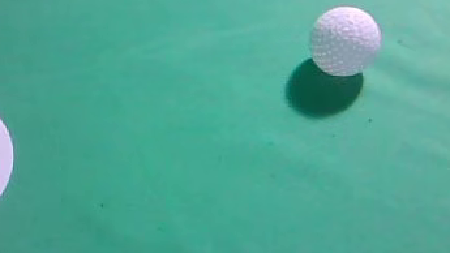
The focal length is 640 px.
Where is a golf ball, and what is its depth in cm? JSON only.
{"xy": [346, 38], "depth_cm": 36.0}
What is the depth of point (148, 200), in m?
0.33
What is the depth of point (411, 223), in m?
0.32
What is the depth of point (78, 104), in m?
0.38
